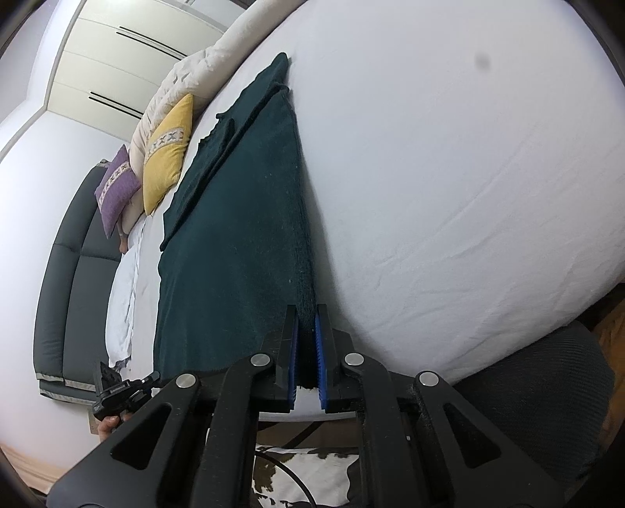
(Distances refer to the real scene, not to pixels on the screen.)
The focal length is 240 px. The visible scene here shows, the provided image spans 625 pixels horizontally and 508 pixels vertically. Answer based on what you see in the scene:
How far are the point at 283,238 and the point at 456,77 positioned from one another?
17.2 cm

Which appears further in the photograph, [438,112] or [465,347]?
[438,112]

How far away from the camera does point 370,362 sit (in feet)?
0.255

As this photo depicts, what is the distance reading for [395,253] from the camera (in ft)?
0.387

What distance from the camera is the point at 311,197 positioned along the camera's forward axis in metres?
0.176

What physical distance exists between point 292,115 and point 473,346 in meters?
0.256

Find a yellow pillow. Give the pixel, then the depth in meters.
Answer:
[166,152], 0.714 meters

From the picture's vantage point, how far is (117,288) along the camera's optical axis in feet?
3.507

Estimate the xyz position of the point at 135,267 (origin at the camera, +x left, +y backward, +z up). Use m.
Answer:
(0.903, -1.048, -0.074)

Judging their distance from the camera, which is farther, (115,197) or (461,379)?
(115,197)

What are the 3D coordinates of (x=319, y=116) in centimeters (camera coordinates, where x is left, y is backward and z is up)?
(-1.2, -19.9, 12.8)

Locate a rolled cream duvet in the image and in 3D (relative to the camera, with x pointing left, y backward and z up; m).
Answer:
(195, 74), at (0.428, -0.669, 0.690)

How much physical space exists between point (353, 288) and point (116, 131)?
3056 mm

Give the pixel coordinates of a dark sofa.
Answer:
[70, 274]

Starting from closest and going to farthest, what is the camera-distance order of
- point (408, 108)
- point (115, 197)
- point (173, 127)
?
point (408, 108)
point (173, 127)
point (115, 197)

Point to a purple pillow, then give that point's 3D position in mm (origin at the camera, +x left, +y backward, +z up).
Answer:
[115, 187], at (1049, -981, 364)

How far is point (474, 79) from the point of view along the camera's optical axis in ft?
0.314

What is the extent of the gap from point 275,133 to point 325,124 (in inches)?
2.79

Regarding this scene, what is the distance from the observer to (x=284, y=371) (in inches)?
3.02

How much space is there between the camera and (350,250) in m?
0.139

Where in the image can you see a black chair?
(538, 394)

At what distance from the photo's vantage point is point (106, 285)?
48.44 inches
